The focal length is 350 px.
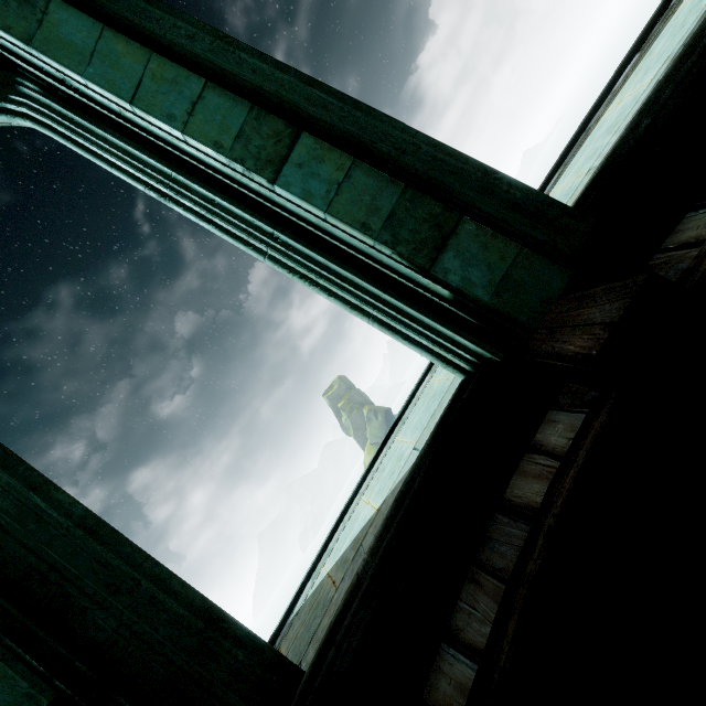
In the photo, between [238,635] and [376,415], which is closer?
[238,635]

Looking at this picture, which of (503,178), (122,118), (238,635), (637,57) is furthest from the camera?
(637,57)

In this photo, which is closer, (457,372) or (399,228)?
(399,228)

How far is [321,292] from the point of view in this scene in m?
2.81

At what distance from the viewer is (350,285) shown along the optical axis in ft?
8.87

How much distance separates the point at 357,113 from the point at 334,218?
0.84m

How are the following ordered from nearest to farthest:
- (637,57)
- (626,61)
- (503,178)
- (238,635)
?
(238,635) < (503,178) < (637,57) < (626,61)

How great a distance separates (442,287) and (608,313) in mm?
902

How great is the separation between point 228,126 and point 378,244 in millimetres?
1321

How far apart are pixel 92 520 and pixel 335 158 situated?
282cm

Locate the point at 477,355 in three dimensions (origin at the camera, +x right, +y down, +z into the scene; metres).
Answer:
(0.90, 0.02, 2.57)

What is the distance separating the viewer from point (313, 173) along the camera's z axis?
232cm

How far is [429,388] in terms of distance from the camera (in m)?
4.86

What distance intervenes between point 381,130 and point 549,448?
240 cm

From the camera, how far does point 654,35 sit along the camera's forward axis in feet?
13.0

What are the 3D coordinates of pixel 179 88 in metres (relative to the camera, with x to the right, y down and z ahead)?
(-1.21, -1.83, 2.45)

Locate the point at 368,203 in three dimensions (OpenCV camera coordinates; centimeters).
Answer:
(10, -96, 227)

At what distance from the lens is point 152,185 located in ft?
9.86

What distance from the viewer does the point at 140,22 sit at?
266 cm

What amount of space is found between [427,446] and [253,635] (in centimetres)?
161

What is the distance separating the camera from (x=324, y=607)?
3.05 m

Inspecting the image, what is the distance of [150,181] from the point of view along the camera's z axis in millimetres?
2982

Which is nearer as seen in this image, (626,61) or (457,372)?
(457,372)
